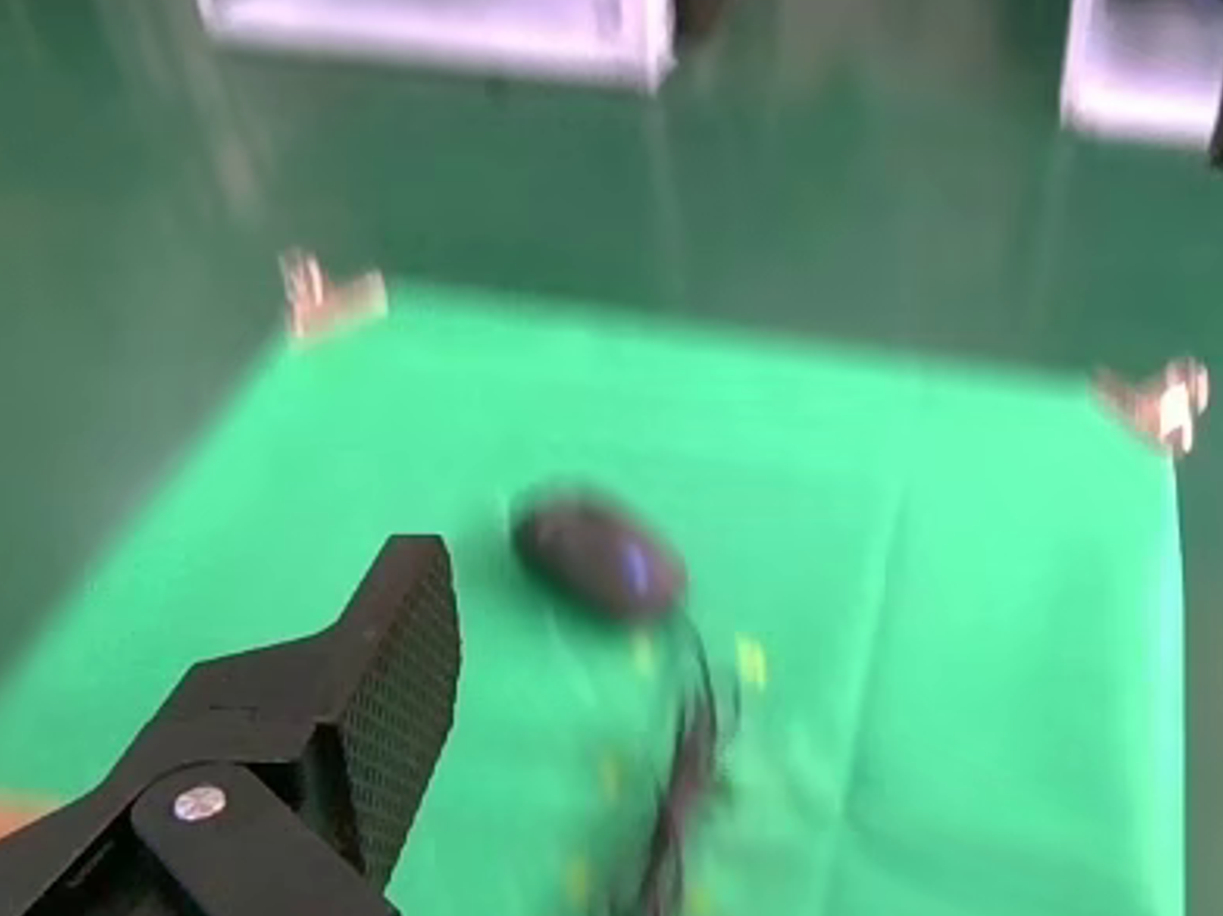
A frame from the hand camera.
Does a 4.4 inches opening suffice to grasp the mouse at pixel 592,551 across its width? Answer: yes
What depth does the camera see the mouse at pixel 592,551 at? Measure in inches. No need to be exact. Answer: The distance between the lens and the mouse at pixel 592,551 is 26 inches.
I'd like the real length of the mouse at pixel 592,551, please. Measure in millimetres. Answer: The true length of the mouse at pixel 592,551, not its pixel size, is 92 millimetres.
